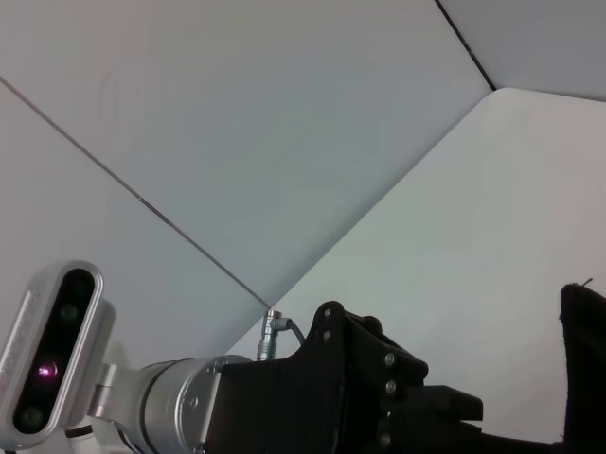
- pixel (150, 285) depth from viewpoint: 26 in
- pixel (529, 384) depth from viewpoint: 16 in
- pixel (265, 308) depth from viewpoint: 29 in
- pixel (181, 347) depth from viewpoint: 28 in
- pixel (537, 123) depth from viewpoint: 24 in
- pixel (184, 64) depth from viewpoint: 24 in
